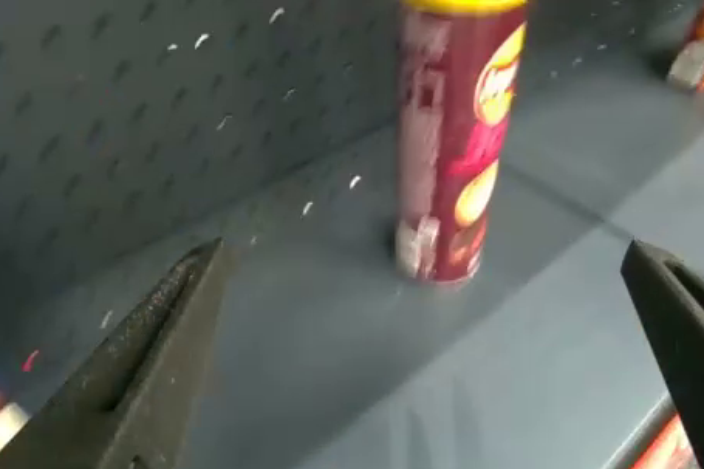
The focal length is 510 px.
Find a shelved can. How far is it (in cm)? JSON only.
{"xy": [460, 33], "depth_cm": 24.2}
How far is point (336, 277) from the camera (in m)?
0.372
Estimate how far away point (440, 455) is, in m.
0.286
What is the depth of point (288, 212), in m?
0.401
